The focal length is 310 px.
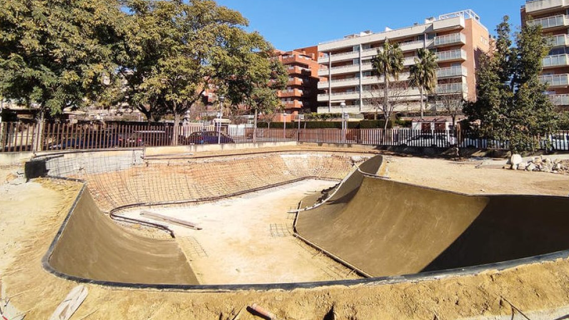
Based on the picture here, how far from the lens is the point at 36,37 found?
17.5 m

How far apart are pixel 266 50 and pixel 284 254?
24.7 m

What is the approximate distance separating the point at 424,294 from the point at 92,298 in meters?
3.08

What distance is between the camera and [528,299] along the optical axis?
2.38 m

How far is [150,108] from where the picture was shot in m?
27.3

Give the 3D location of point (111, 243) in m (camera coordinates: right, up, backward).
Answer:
(-3.49, -1.72, -6.81)

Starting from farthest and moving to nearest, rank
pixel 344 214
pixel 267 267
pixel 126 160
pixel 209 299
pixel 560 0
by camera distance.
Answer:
1. pixel 560 0
2. pixel 126 160
3. pixel 344 214
4. pixel 267 267
5. pixel 209 299

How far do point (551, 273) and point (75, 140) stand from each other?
751 inches

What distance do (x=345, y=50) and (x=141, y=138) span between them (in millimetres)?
46137

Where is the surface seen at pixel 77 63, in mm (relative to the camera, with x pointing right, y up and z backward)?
(-11510, 5432, -18979)

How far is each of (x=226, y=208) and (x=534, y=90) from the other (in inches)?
669

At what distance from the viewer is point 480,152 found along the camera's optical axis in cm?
1868

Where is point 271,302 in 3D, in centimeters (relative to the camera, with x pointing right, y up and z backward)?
(-10, -125, -274)

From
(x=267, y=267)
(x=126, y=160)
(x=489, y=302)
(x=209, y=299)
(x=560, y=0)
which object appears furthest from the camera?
(x=560, y=0)

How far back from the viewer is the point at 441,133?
22430 mm

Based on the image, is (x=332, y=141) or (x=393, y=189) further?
(x=332, y=141)

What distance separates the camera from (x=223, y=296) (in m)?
2.89

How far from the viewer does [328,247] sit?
861 cm

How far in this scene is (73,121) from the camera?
36.1 m

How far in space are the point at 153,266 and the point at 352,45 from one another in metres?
57.2

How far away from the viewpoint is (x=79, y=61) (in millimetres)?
18917

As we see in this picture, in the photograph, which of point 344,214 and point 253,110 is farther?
point 253,110
